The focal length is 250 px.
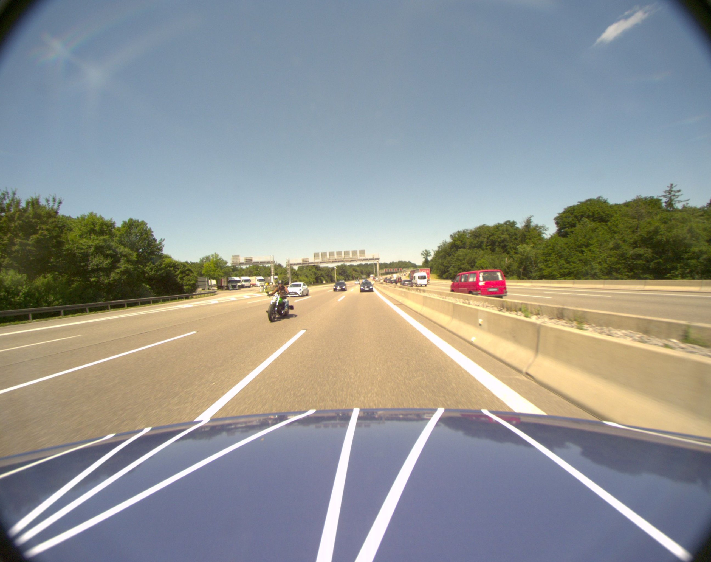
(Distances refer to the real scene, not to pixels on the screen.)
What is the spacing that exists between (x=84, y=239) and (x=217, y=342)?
3655cm

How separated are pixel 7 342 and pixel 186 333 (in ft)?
18.9

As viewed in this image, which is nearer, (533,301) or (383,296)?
(533,301)

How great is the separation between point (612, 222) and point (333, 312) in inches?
3667

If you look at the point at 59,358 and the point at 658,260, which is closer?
the point at 59,358

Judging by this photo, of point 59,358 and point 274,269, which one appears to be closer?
point 59,358

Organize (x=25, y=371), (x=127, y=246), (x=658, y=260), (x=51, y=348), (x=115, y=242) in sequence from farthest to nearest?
(x=658, y=260)
(x=127, y=246)
(x=115, y=242)
(x=51, y=348)
(x=25, y=371)

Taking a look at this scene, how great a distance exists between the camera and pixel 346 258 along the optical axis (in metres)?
62.8

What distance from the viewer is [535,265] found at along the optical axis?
79012 mm

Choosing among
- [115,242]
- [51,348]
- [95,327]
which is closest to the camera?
[51,348]

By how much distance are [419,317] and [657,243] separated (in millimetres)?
70578

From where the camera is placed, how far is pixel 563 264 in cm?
6608

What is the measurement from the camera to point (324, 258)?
2439 inches

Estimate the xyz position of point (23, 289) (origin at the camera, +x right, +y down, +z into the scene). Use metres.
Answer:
(-25.01, 0.42, 18.72)

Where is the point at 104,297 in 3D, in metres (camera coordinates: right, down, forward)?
(-26.84, 1.42, 26.57)

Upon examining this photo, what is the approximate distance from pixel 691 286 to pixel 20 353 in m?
35.2

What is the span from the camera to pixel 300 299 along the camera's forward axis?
2293 centimetres

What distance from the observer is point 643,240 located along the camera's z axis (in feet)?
170

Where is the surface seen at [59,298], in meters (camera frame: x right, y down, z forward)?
(-25.66, 1.23, 21.57)

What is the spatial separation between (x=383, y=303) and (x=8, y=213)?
3053 cm

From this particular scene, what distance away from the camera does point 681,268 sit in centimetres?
4915

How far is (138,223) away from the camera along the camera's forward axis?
1394 inches

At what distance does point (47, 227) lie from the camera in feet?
75.7
